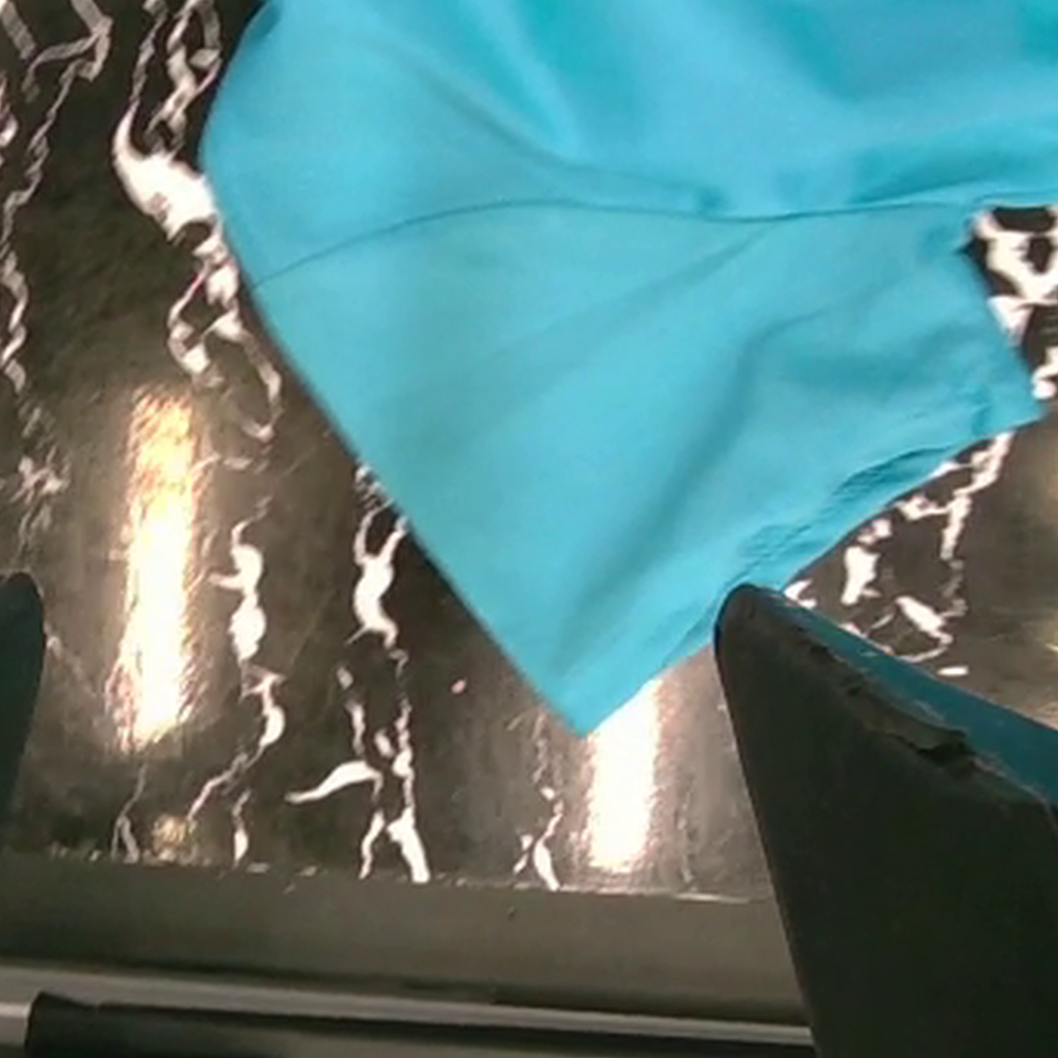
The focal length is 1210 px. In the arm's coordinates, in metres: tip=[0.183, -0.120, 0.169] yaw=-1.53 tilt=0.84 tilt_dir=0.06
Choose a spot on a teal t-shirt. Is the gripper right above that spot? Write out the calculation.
Teal t-shirt: pixel (654, 47)
Spot straight below the gripper: (399, 530)
Error right in the picture ≈ 0.058 m
Error up in the picture ≈ 0.113 m
Picture right, in the arm's axes = (cos(yaw), sin(yaw)) = (cos(-1.53), sin(-1.53)) = (0.041, -0.999)
Picture up, in the arm's axes = (-sin(yaw), cos(yaw)) = (0.999, 0.041)
Move = error right · picture right + error up · picture up = 0.058 · (0.041, -0.999) + 0.113 · (0.999, 0.041) = (0.115, -0.053) m
New position = tip + move = (0.183, -0.120) + (0.115, -0.053) = (0.298, -0.173) m
Distance to move = √(0.115² + (-0.053)²) = 0.127 m
Lined up (within 0.02 m)? 0.127 ≥ 0.02, so no
